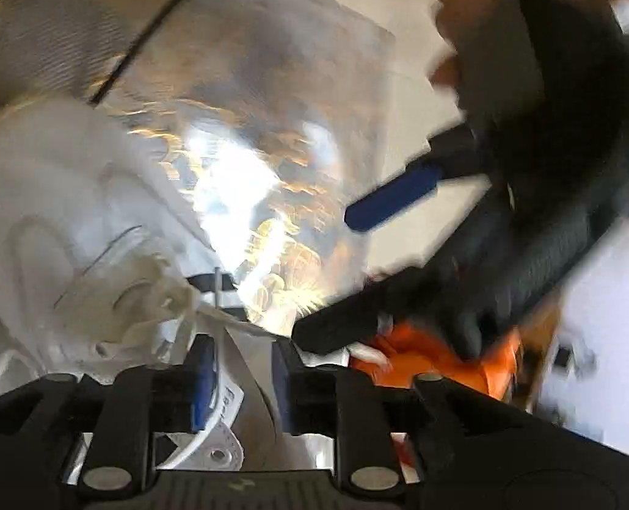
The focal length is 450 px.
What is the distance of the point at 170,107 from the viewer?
9.95 inches

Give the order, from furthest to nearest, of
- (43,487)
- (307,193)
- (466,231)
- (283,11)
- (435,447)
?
1. (307,193)
2. (283,11)
3. (466,231)
4. (435,447)
5. (43,487)

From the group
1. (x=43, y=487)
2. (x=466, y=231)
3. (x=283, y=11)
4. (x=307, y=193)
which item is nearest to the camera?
(x=43, y=487)

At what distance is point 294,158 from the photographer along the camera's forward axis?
0.346 meters

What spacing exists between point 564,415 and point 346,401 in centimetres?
408.3

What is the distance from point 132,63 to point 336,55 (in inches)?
7.36

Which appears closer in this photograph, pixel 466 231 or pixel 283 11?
pixel 466 231

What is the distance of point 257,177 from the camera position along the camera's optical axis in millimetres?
322

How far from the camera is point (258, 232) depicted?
335 mm

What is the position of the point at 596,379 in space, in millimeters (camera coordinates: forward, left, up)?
(3144, -2355, -1020)

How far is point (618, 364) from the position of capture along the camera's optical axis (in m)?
3.037

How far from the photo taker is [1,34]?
6.41 inches

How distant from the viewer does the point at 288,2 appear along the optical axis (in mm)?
303

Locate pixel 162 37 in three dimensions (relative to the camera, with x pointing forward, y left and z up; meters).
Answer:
(0.235, 0.085, 0.128)

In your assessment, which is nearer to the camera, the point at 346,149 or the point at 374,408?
the point at 374,408

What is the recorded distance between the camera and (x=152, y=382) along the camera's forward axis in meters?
0.089

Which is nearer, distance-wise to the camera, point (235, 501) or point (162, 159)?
point (235, 501)

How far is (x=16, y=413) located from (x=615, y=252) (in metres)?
3.918

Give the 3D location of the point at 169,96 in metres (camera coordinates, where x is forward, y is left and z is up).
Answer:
(0.250, 0.084, 0.094)

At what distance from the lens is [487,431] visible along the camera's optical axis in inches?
2.89

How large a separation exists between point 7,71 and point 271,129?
189 mm

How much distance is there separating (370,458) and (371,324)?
11.3 cm

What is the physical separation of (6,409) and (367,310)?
0.440ft
